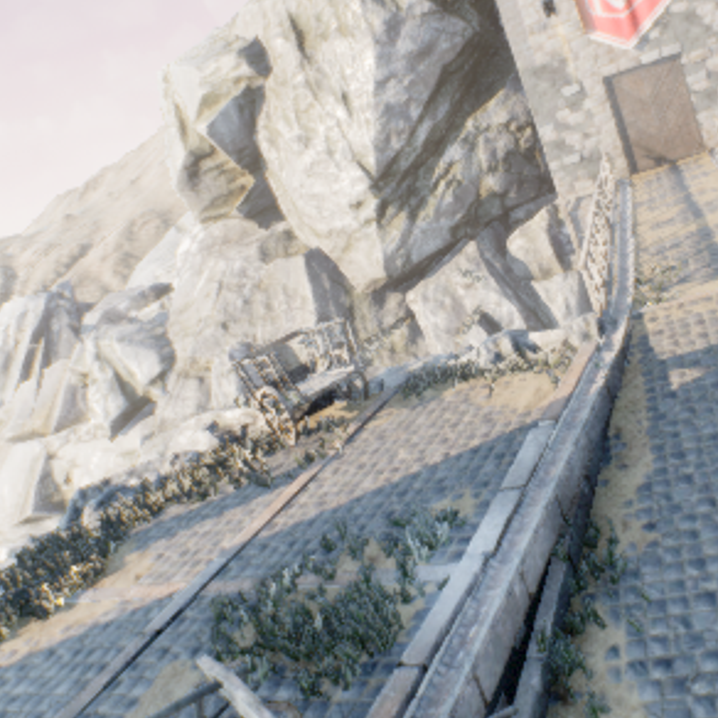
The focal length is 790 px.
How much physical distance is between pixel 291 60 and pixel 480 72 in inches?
338

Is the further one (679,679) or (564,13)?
(564,13)

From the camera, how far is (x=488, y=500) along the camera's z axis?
986cm

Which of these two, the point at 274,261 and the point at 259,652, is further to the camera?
the point at 274,261

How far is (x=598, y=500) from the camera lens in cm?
1043

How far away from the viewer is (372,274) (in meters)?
34.4

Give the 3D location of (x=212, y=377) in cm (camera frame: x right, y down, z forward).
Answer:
(-614, 65, 3513)

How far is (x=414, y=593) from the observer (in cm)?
860

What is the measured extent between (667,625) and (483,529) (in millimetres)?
2185

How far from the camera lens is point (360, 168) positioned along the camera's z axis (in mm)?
32705

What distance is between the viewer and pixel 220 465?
14.9 m

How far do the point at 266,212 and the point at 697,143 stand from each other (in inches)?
817

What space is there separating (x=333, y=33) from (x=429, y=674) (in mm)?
30845

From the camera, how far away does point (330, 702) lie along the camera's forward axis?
7.52 metres

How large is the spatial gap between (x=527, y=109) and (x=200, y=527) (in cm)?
2517

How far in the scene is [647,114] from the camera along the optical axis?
29.2 meters

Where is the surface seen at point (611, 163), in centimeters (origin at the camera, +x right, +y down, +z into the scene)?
(1016, -788, 3010)

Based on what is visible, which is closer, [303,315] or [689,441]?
[689,441]

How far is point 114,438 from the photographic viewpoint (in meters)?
38.1

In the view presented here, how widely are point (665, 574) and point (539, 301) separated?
946 inches

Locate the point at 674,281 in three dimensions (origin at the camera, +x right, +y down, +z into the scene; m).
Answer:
(6.29, -1.55, 14.93)

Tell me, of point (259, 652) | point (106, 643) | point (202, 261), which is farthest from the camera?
point (202, 261)

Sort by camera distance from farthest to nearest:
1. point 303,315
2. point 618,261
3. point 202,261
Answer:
point 202,261 > point 303,315 > point 618,261
